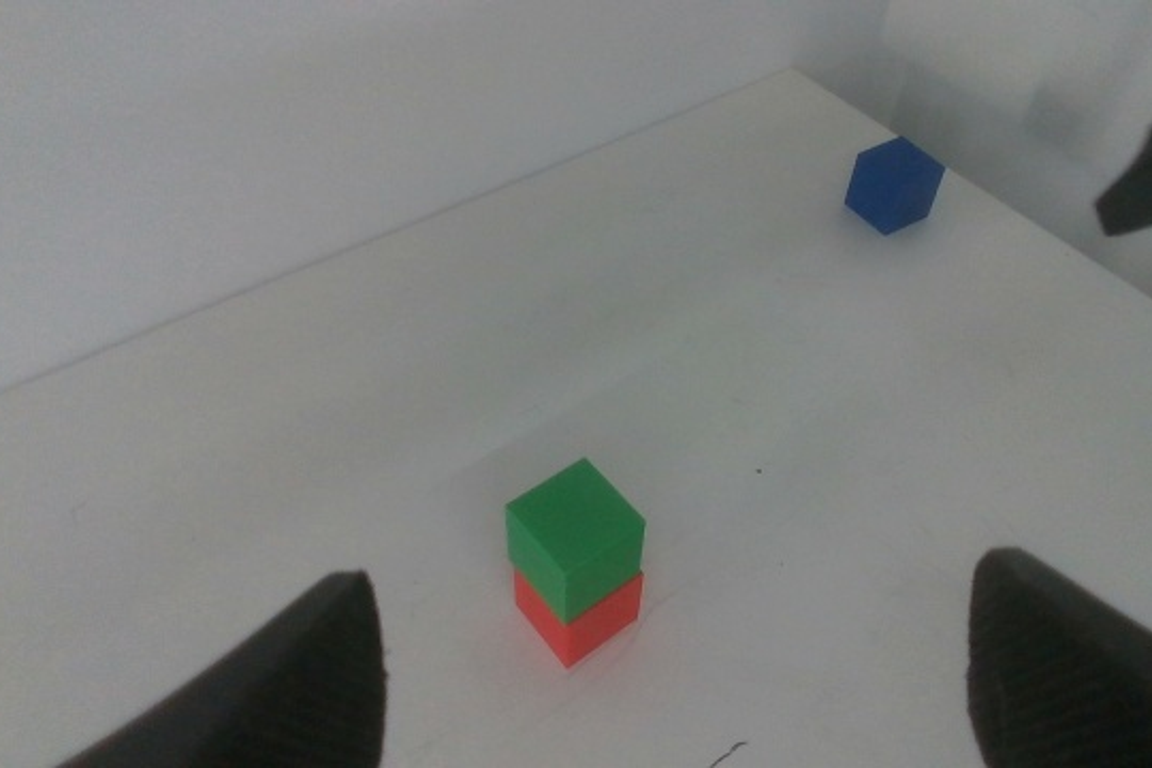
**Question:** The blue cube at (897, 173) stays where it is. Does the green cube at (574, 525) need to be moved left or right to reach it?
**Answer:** right

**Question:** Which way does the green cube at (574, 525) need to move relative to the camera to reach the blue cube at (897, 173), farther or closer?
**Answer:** farther

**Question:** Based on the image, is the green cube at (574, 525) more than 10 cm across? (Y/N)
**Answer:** N

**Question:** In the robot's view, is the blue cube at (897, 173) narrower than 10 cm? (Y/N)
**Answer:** Y

